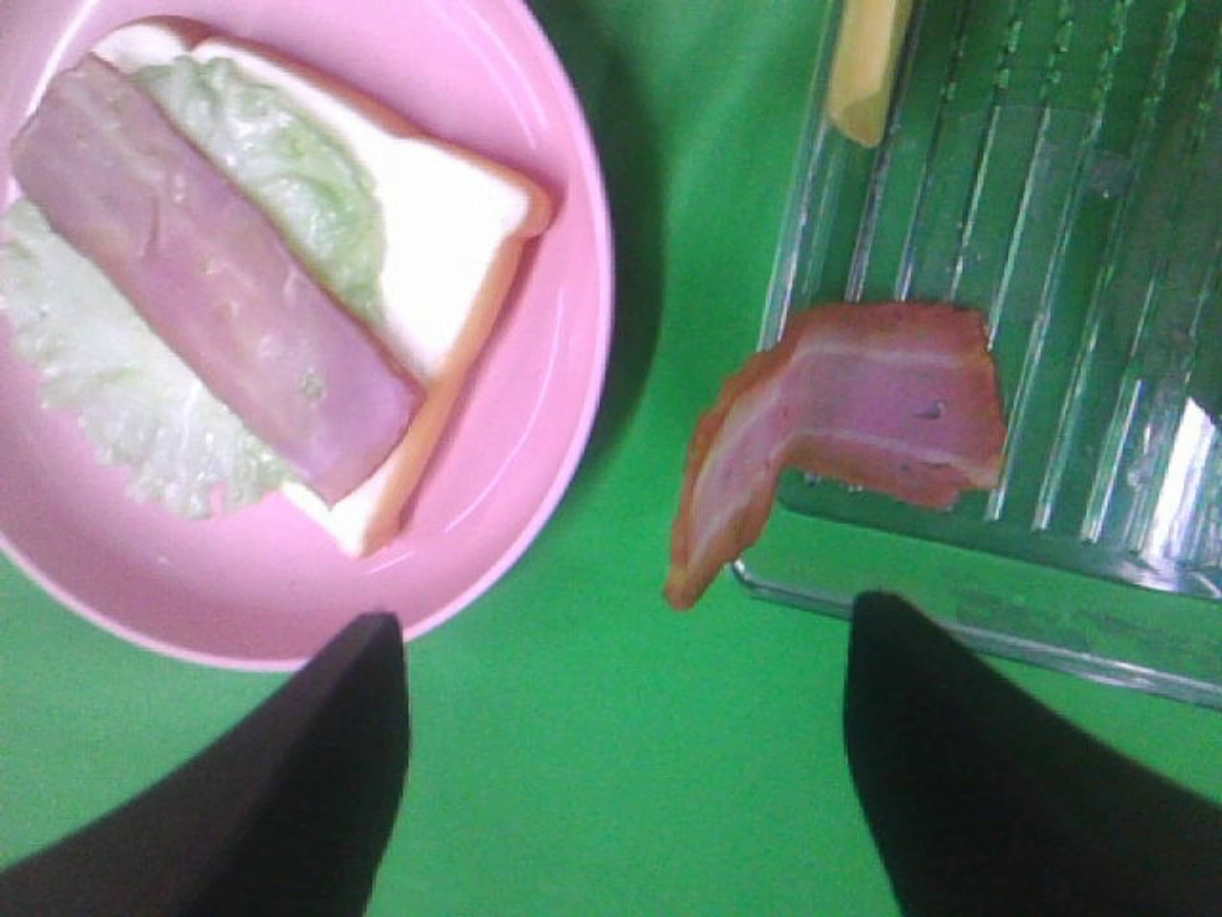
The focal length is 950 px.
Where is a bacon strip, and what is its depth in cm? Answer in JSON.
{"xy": [201, 262], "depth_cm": 24.8}
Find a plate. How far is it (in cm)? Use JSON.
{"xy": [243, 591], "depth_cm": 28.1}
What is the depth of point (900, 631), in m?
0.11
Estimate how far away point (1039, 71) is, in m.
0.23
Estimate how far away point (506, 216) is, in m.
0.23
